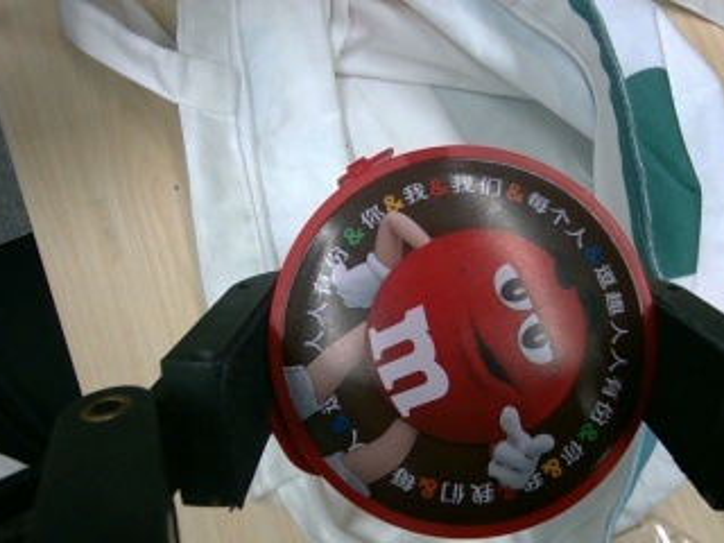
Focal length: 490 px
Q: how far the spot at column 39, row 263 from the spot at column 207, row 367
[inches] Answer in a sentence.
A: The distance of the spot at column 39, row 263 from the spot at column 207, row 367 is about 14.2 in.
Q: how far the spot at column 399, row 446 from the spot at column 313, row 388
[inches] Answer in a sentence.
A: The distance of the spot at column 399, row 446 from the spot at column 313, row 388 is about 0.7 in.
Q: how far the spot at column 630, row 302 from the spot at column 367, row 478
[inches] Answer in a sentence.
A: The distance of the spot at column 630, row 302 from the spot at column 367, row 478 is about 2.1 in.
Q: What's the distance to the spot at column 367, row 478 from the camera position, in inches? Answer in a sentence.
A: The spot at column 367, row 478 has a depth from the camera of 3.2 in.
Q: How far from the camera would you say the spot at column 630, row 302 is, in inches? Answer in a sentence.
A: Relative to the camera, the spot at column 630, row 302 sits at a depth of 3.1 in.
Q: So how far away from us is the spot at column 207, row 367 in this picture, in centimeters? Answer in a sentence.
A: In camera coordinates, the spot at column 207, row 367 has a depth of 6.5 cm.
